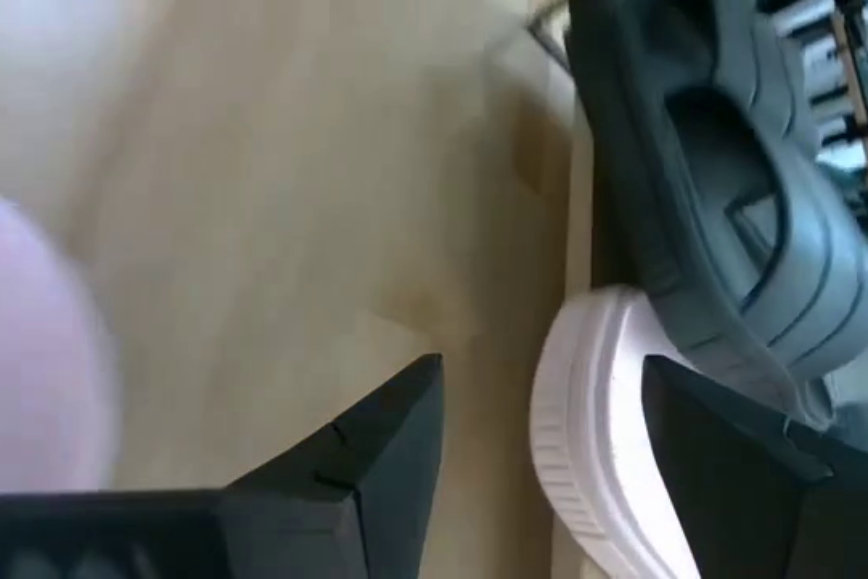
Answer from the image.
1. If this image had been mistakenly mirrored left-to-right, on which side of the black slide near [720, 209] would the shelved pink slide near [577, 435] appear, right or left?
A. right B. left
A.
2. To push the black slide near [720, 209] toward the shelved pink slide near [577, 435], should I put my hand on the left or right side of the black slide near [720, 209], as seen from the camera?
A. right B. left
A.
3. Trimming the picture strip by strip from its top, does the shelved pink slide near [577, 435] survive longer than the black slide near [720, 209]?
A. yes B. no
A.
